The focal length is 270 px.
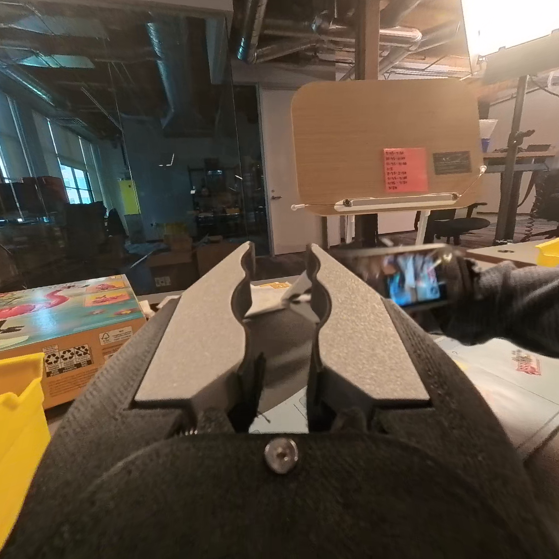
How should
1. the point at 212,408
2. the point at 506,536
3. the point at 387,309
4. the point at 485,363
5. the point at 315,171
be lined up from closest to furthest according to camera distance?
1. the point at 506,536
2. the point at 212,408
3. the point at 387,309
4. the point at 485,363
5. the point at 315,171

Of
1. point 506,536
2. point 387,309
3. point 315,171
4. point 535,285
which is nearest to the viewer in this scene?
point 506,536

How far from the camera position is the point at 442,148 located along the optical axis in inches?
18.37

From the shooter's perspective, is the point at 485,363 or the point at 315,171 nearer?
the point at 485,363

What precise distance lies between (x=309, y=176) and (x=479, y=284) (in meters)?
0.32

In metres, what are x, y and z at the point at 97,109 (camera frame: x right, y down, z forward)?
(-3.060, -2.864, 4.489)

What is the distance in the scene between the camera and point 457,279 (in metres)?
0.19

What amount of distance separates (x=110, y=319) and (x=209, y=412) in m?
0.28

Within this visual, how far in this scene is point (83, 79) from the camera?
3804 mm

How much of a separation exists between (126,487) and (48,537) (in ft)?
0.04

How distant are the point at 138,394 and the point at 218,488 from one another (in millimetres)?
31

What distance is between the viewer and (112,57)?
3.35 metres

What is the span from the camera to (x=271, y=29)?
278.9 centimetres

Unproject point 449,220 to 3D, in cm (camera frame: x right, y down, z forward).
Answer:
(169.7, -58.6, 259.7)

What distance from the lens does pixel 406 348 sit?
0.08m

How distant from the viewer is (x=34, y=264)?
3.44 meters

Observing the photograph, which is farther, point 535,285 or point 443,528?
point 535,285

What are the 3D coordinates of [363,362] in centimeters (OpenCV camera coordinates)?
(2.3, 2.2, 7.3)

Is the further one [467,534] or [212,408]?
[212,408]

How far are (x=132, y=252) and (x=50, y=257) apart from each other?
0.99 metres

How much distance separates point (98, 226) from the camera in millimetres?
3322

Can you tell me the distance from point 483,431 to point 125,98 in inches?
225.44

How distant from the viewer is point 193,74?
3.85 m
